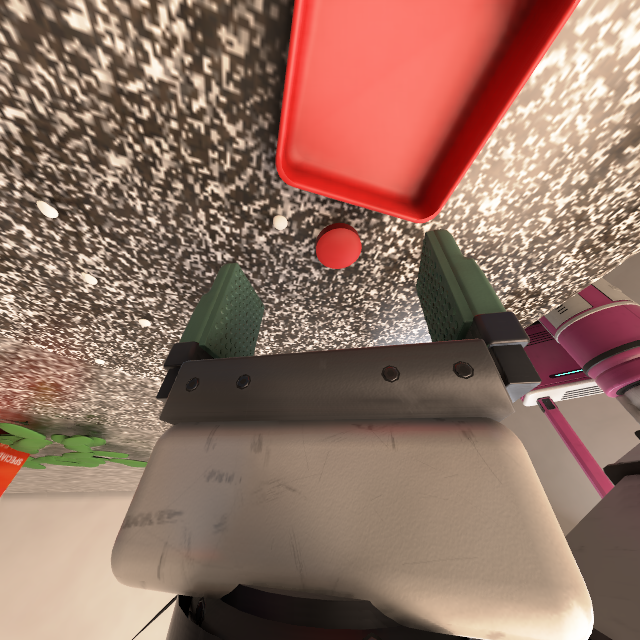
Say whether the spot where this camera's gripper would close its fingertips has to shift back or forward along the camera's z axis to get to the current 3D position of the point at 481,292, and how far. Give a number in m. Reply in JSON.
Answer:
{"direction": "back", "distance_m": 0.051}

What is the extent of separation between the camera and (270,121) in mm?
114

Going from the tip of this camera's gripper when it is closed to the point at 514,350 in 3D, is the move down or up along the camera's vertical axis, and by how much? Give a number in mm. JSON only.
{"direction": "down", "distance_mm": 34}

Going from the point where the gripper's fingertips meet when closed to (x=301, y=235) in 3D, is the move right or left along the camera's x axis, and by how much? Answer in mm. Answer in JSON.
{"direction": "left", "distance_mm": 19}

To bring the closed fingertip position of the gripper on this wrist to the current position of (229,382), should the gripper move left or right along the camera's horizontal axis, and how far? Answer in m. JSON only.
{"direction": "left", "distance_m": 0.034}

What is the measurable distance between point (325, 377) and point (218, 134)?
133 millimetres

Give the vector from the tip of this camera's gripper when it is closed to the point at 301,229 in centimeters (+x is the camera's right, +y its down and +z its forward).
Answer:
(-1.9, -3.7, 2.7)

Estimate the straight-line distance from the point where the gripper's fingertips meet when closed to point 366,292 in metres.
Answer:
0.081

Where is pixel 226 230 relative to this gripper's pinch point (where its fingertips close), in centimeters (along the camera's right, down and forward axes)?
(-6.9, -3.5, 2.6)

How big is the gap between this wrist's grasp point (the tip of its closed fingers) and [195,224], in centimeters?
9.8

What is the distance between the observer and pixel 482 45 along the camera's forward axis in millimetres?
96

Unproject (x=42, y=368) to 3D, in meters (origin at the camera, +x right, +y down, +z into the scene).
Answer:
(-0.330, 0.058, 0.272)

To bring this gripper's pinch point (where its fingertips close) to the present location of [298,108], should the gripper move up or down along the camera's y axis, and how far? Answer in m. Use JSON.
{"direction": "up", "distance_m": 0.075}

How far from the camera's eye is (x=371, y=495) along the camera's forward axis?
0.047 meters

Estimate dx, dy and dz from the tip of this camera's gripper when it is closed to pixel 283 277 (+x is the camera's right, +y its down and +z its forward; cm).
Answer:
(-3.6, -1.0, 5.7)

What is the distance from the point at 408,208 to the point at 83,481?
1.375m

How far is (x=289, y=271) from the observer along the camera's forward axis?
0.182 meters

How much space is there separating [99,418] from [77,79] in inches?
19.36

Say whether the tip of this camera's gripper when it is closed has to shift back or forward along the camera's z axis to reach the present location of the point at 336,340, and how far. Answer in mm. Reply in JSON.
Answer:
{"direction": "forward", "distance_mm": 126}

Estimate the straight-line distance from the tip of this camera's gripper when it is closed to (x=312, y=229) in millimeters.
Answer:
47
